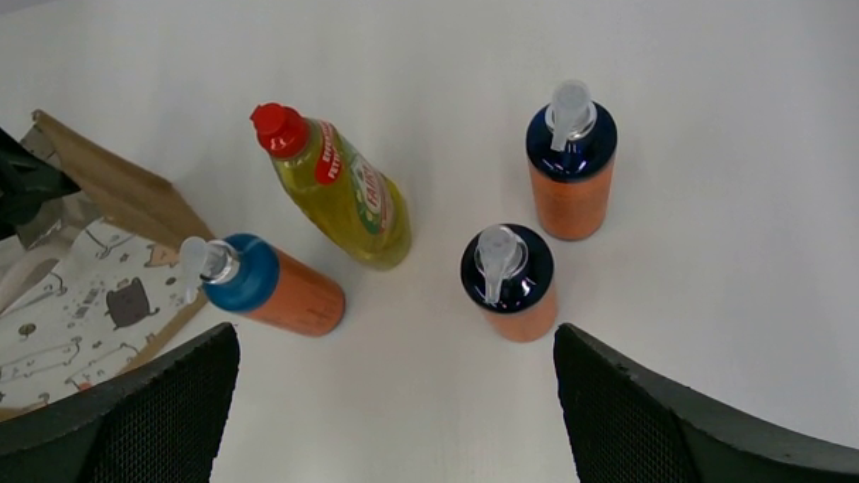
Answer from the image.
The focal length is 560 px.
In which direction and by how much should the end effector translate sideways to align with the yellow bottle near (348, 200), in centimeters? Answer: That's 3.6 cm to the left.
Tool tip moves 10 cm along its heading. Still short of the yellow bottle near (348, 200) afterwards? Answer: Yes
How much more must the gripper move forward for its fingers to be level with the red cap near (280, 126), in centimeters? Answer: I'd say 18.1 cm.
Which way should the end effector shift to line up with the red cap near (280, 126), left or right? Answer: Left, judging by the image.
